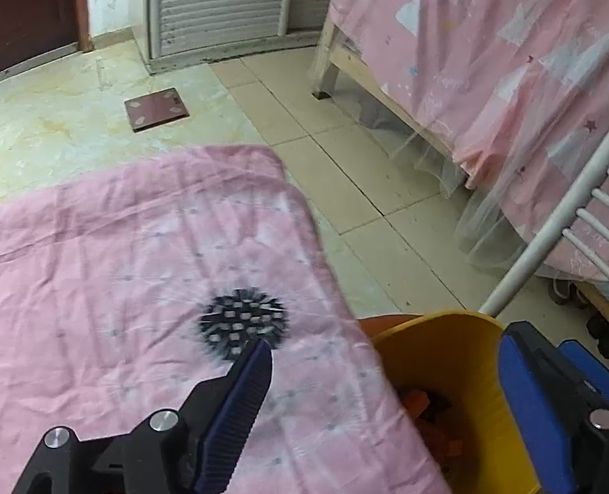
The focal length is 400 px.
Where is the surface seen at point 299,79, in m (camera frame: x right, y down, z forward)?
(-0.051, -0.845, 1.874)

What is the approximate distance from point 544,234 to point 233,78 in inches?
68.25

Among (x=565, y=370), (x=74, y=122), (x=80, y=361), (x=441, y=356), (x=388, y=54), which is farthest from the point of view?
(x=74, y=122)

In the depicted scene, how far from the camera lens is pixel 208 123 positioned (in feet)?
5.183

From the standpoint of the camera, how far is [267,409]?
20.3 cm

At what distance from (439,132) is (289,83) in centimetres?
92.1

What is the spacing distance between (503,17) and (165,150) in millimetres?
1289

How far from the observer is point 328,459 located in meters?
0.187

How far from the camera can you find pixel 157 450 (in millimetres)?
69

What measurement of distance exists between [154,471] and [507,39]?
1260mm

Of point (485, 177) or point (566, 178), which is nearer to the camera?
point (566, 178)

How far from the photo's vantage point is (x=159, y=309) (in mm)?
233

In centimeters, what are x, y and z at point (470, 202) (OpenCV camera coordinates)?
(52.7, -14.3, 117.8)

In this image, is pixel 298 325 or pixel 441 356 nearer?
pixel 298 325

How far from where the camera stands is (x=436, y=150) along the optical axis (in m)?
1.292

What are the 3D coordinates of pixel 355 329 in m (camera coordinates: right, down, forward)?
(0.031, 0.051, 0.242)

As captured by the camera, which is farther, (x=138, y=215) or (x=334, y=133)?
(x=334, y=133)

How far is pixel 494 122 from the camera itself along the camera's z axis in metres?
1.007

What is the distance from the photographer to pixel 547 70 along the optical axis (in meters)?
0.841

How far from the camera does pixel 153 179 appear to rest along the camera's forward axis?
0.942 ft

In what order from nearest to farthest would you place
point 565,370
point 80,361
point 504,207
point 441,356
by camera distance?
1. point 565,370
2. point 80,361
3. point 441,356
4. point 504,207

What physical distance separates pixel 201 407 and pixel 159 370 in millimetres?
141

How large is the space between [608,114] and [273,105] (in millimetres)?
1358
